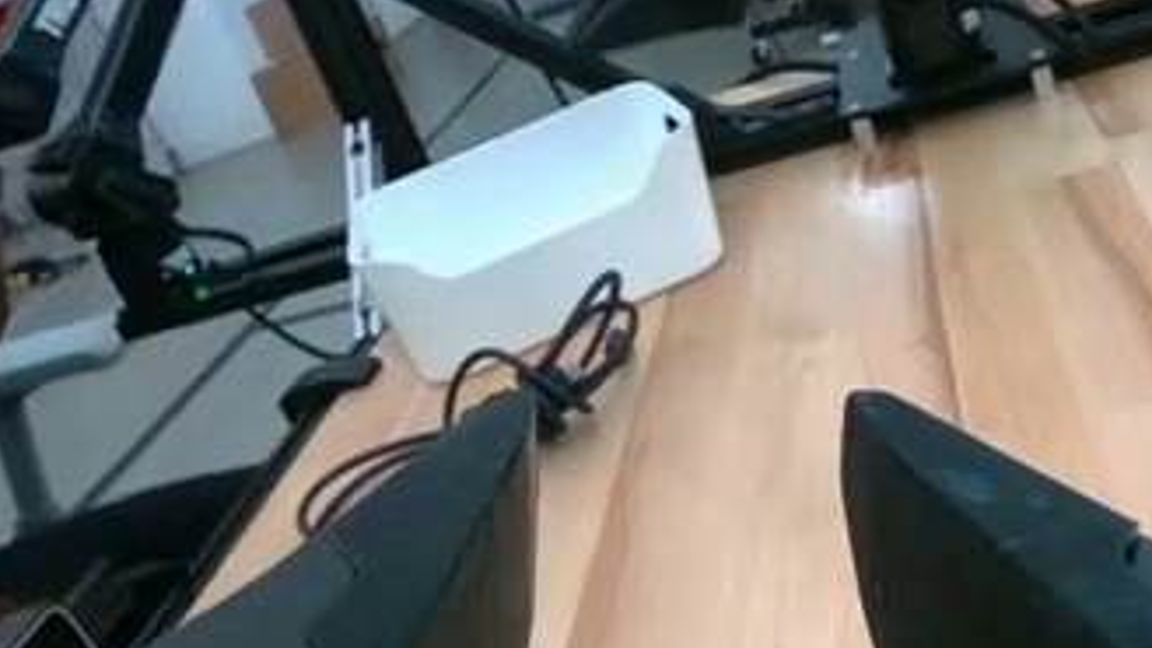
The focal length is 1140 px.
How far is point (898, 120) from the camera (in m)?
0.702
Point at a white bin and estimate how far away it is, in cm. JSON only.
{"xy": [625, 225], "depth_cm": 58.1}
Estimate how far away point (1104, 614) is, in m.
0.064
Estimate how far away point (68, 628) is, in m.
0.435
